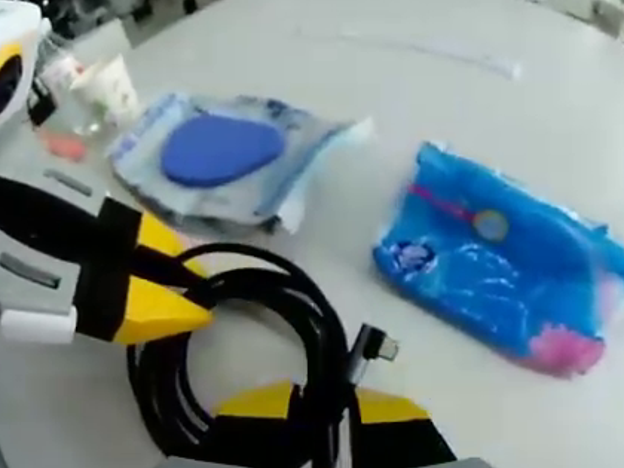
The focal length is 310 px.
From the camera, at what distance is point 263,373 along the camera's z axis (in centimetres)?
13.6

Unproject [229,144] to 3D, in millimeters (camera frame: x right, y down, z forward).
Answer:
(-61, -67, 223)

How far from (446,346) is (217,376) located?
110mm

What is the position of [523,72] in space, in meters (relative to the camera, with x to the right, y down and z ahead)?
(0.238, -0.189, 0.264)

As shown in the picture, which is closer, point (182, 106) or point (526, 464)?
point (526, 464)

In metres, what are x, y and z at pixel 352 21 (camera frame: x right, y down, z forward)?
(0.058, -0.314, 0.386)

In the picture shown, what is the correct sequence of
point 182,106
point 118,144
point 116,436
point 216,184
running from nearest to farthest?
point 116,436 < point 216,184 < point 118,144 < point 182,106

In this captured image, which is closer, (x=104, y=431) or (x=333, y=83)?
(x=104, y=431)

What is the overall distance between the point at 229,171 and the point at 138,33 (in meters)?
4.901

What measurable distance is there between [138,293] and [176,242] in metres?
0.040

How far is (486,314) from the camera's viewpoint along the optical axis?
127 mm

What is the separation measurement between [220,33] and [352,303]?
52.4 cm

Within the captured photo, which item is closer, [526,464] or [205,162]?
[526,464]

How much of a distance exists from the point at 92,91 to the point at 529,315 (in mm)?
392

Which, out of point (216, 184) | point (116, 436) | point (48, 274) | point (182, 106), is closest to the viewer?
point (48, 274)

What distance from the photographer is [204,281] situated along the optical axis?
151mm

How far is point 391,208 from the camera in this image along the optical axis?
0.586 ft

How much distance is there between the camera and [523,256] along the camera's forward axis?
0.428 feet

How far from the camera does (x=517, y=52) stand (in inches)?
11.65

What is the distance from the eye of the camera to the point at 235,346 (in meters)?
0.145

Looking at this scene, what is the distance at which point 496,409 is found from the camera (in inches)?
4.20

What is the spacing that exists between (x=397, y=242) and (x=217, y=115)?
0.195 metres

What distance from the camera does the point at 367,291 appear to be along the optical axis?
15.2 cm
